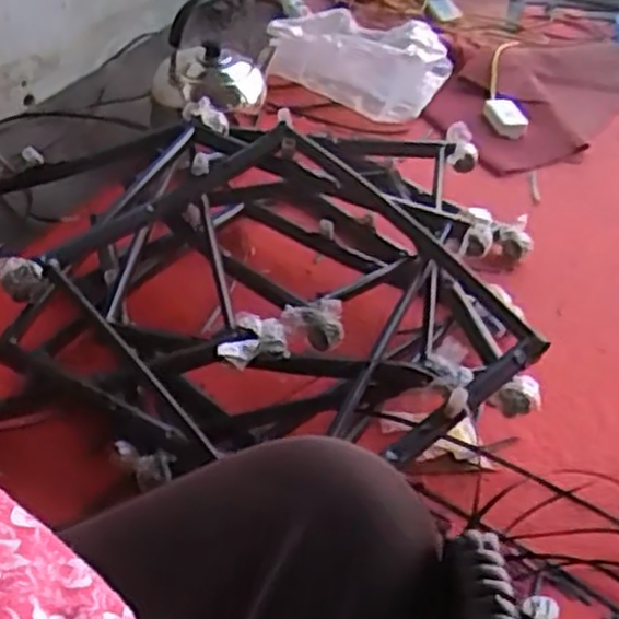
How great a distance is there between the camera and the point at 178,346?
1.053 m

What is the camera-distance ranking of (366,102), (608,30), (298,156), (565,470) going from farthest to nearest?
(608,30), (366,102), (298,156), (565,470)

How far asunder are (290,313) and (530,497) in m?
0.370

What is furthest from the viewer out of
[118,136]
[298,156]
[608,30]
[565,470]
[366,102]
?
[608,30]

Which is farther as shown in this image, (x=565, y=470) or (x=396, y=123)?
(x=396, y=123)

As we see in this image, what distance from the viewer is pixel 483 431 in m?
1.118

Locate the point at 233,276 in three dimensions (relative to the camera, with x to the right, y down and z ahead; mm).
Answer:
(-110, -48, 1204)

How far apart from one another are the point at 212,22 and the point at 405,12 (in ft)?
1.602

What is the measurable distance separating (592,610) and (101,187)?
3.022 ft

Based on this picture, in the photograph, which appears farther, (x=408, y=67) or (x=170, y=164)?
(x=408, y=67)

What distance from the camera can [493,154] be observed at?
1.638m

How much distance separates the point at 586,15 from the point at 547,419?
1514 mm

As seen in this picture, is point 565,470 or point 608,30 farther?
point 608,30

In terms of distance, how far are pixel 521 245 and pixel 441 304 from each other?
11.29 inches

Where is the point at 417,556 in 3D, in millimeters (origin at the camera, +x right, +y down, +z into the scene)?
(54, 124, 434)

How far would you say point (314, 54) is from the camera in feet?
5.946

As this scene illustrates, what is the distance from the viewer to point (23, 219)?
1382 mm

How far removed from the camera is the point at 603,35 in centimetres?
216.8

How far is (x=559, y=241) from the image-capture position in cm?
149.5

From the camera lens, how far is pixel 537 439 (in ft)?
3.597

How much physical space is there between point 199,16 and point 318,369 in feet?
4.463

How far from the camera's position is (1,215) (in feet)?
4.535

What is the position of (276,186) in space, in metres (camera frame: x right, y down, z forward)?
(-0.052, -0.188, 1.285)
